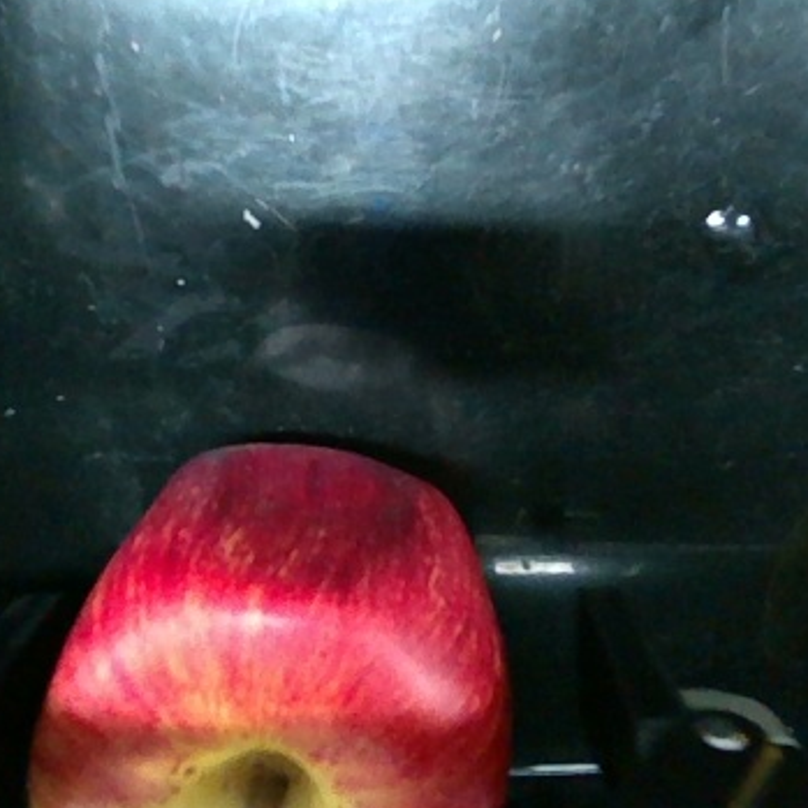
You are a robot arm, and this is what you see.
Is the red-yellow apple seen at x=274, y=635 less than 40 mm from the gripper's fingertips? No
